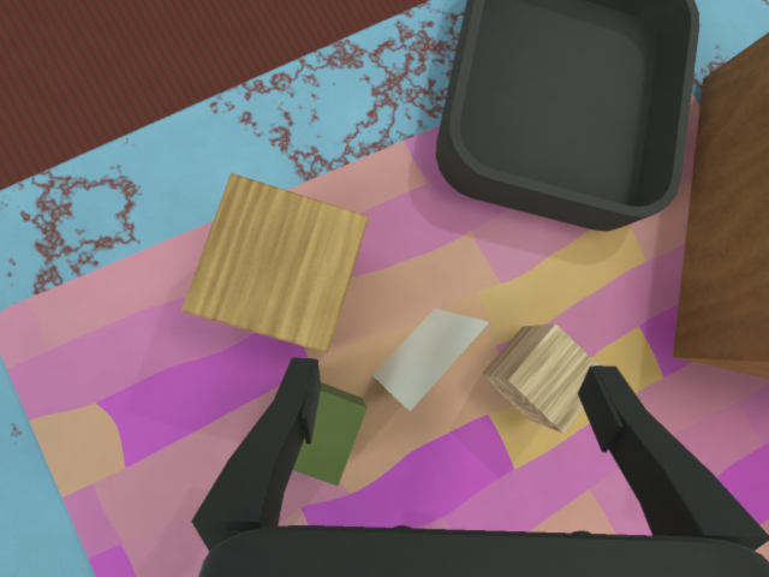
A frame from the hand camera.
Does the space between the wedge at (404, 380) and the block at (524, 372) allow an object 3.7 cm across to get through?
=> no
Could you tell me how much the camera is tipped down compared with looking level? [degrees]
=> 80
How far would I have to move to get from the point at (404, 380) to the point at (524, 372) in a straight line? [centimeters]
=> 5.1
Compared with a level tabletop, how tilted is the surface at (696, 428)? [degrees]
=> 0
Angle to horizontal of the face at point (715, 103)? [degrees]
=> 90
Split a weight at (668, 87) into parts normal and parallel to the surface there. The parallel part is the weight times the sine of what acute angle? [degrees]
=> 90
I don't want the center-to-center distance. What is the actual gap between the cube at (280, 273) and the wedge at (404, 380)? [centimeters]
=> 2.4
